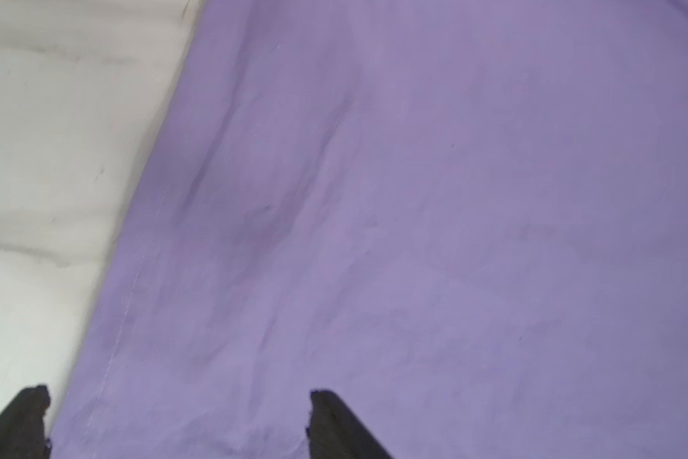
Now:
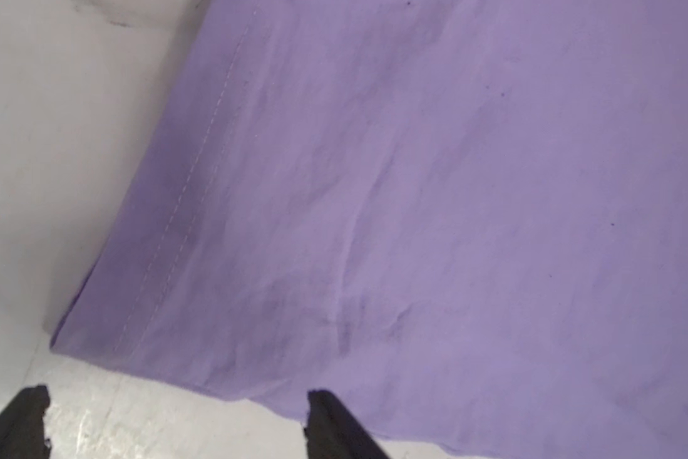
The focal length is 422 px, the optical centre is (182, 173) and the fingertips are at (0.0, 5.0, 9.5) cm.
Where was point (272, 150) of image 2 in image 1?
[173, 329]
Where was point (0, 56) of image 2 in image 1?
out of view
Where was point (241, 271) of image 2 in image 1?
[160, 419]
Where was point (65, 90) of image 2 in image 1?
[32, 312]
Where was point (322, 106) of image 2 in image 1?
[207, 292]
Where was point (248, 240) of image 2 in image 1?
[162, 396]
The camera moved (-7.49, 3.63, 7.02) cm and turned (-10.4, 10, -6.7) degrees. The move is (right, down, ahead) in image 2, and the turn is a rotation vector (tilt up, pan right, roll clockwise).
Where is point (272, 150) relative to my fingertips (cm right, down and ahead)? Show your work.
Match in image 1: (173, 329)
Lens distortion: small
Corrected for the turn = (173, 329) rotated by (10.4, -10, 6.7) degrees = (87, 243)
Shift in x = 87 - 272 = -185 px
Pixels from centre = 87 - 182 = -95 px
Depth = (focal length * move right - pixels from centre * move ahead) / shift = (422 * (-7.49) - (-95) * 7.02) / (-185) = (-3160.78 - (-666.9)) / (-185) = -2493.88 / (-185) = 13.5 cm
Right of the camera = (x - centre x) * depth / focal length = (272 - 182) * 13.5 / 422 = 2.9 cm
Down from the camera = (y - centre y) * depth / focal length = (150 - 173) * 13.5 / 422 = -0.7 cm
From the fingertips = (right, down, depth) - fingertips = (2.9, -0.7, 13.5) - (0.0, 5.0, 9.5) = (2.9, -5.7, 4.0) cm
Between the fingers? no
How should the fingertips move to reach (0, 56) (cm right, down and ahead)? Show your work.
Match in image 1: out of view, so can't triangulate
Estimated depth ~ 11.1 cm
Right of the camera ~ -4.8 cm
Down from the camera ~ -2.9 cm
From the fingertips = (right, down, depth) - fingertips = (-4.8, -2.9, 11.1) - (0.0, 5.0, 9.5) = (-4.8, -7.9, 1.6) cm
Between the fingers? no
